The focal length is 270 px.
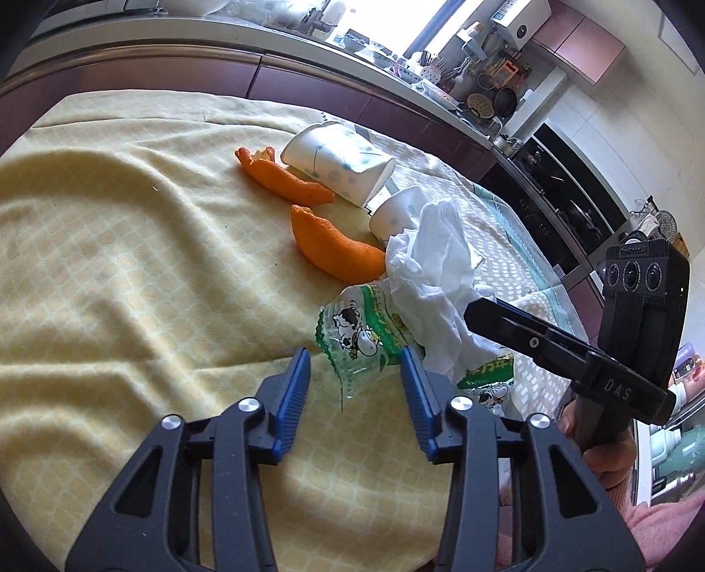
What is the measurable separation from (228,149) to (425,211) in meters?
0.167

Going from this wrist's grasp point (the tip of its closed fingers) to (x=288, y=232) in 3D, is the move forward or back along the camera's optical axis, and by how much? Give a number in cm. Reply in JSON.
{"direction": "forward", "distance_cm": 4.2}

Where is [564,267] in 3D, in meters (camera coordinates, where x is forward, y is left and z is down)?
(1.210, -1.188, -0.100)

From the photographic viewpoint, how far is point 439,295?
0.443 ft

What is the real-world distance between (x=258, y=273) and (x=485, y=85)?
7.076 ft

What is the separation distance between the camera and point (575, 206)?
1.154 metres

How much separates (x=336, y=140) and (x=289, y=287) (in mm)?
141

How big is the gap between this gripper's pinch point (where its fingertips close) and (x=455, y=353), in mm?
55

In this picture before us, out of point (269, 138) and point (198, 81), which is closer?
point (269, 138)

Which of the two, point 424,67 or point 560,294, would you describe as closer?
point 560,294

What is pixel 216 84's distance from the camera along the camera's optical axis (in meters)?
0.364

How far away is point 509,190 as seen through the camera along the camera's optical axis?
1.319 metres

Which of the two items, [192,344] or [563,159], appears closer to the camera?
[192,344]

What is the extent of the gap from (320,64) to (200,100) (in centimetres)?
38.5

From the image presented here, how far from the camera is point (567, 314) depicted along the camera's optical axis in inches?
17.25

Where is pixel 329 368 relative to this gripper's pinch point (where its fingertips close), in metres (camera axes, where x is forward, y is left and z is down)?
(0.001, 0.013, 0.007)

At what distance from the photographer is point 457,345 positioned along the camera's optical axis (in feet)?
0.447

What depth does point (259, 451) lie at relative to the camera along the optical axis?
0.062 m

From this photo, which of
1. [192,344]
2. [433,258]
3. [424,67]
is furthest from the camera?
[424,67]

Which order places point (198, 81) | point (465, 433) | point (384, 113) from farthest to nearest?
point (384, 113), point (198, 81), point (465, 433)

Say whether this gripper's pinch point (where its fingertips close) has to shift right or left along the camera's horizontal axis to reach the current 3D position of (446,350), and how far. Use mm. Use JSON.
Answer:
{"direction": "right", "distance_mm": 50}

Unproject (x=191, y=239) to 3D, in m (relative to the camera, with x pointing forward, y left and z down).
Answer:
(0.123, 0.087, -0.024)

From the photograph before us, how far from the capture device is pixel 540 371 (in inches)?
9.91

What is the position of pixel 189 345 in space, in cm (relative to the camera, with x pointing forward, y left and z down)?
(10.0, 7.2, 2.6)

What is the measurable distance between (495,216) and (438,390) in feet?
1.690

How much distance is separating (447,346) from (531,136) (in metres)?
2.059

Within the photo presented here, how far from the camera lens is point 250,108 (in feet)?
0.782
